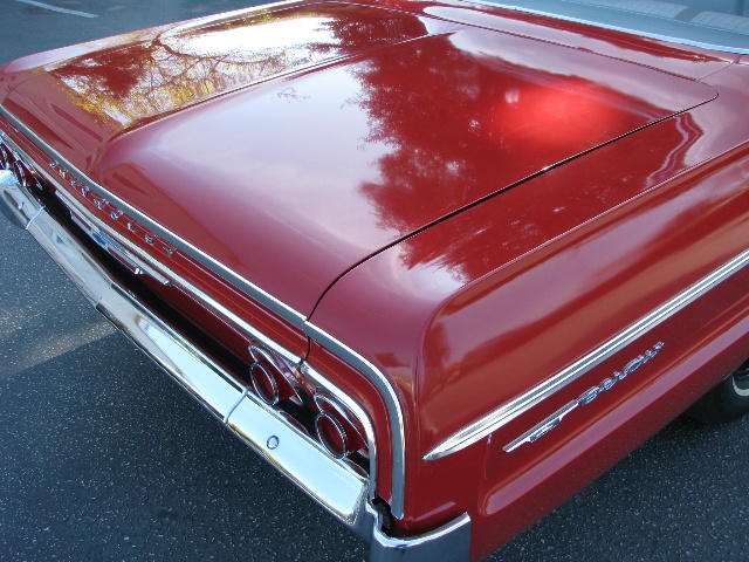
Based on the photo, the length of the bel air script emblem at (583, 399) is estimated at 0.41 m.
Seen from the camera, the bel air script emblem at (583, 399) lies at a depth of 2.45 m.
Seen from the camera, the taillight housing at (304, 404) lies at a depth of 2.55 m.
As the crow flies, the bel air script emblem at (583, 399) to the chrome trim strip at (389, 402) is 0.49 m.
